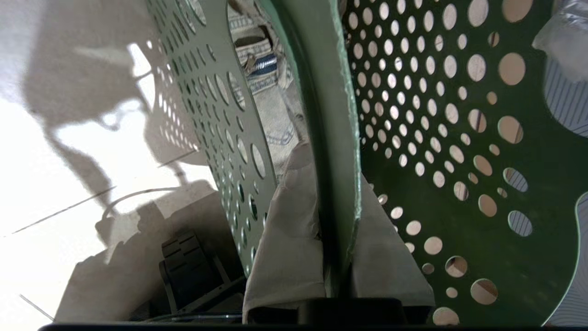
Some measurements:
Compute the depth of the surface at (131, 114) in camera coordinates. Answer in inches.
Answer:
Close to 16.0 inches.
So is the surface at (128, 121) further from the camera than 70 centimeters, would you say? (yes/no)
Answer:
no
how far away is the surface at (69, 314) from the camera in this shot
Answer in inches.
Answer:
It's 18.4 inches away.
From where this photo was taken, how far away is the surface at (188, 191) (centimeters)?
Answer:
49.7 centimeters.
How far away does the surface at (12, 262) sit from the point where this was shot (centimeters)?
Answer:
The depth is 40.0 centimeters.
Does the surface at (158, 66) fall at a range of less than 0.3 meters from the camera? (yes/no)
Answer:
no
